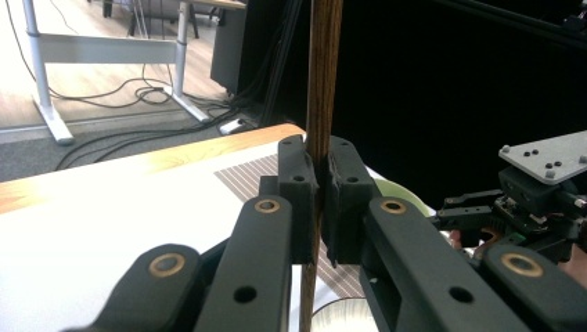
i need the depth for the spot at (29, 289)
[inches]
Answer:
Approx. 11.0 in
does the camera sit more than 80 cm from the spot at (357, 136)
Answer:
Yes
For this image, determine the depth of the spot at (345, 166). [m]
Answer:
Approx. 0.092 m
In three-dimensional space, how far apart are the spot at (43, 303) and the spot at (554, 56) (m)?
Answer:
Approx. 1.363 m
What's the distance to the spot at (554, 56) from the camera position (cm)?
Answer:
Approx. 96.3 cm
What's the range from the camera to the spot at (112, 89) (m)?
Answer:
Approx. 1.991 m
